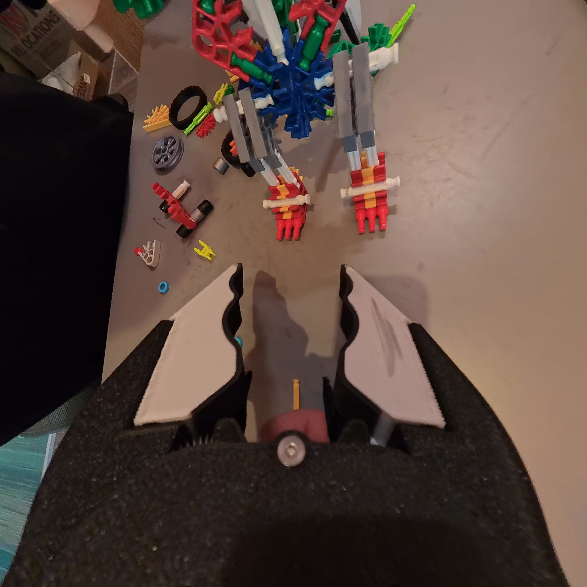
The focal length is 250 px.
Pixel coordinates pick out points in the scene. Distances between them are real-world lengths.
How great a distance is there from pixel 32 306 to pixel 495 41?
1.188ft

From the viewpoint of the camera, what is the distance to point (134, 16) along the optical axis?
56.3 centimetres

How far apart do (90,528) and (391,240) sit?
15.8cm

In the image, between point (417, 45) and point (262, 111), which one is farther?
point (417, 45)

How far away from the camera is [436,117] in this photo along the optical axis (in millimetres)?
152

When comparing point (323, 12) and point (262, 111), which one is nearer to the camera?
point (323, 12)

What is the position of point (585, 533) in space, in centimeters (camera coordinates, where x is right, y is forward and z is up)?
(11.3, 9.5, -9.3)

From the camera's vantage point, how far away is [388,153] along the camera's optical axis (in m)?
0.160

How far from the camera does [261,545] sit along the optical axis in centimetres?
4.0

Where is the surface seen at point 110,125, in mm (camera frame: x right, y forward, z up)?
(-200, 269, 183)

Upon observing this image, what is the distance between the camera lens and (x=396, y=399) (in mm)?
66

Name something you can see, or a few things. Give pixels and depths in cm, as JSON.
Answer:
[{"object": "dark cloth", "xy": [47, 222], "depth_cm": 19.8}, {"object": "orange rod", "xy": [296, 393], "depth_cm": 14.6}]

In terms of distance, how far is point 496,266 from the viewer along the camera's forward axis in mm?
125

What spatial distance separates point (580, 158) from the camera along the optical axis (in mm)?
120

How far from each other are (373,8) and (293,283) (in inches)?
8.70

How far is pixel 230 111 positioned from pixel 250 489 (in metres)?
0.148

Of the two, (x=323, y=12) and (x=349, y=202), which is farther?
(x=349, y=202)

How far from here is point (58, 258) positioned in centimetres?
20.4
